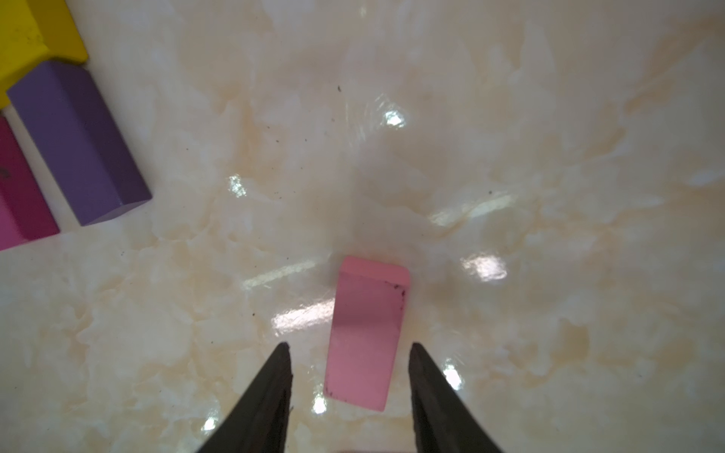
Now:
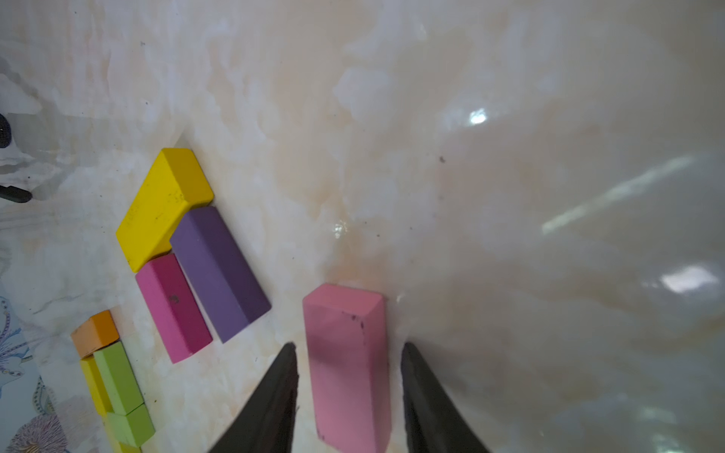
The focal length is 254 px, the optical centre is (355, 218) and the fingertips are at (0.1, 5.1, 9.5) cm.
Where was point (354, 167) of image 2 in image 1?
[267, 74]
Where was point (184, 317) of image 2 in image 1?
[16, 197]
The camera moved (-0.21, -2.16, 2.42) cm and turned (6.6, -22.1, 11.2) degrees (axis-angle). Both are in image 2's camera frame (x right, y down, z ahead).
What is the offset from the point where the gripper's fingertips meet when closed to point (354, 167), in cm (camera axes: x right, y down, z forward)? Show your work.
Same point in image 1: (267, 74)
Lens distortion: small, but non-square pixels can throw off triangulation
Depth by eye ≈ 9.8 cm
Right of the camera = (x - centre x) · depth / focal length = (354 - 355) · 9.8 / 254 = 0.0 cm
Down from the camera = (y - centre y) · depth / focal length = (167 - 218) · 9.8 / 254 = -2.0 cm
Offset = (right, down, depth) - fingertips = (0.0, -2.0, 9.8) - (0.1, 5.1, 9.5) = (-0.1, -7.1, 0.3) cm
Is that point where the fingertips would close? no
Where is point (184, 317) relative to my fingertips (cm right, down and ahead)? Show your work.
Same point in image 1: (16, 197)
Lens distortion: small, but non-square pixels can throw off triangulation
Depth by eye ≈ 15.8 cm
Right of the camera ≈ -10.7 cm
Down from the camera ≈ 5.8 cm
Offset = (right, down, depth) - fingertips = (-10.7, 5.8, 15.8) - (0.1, 5.1, 9.5) = (-10.8, 0.7, 6.3) cm
Is that point where the fingertips would close? no
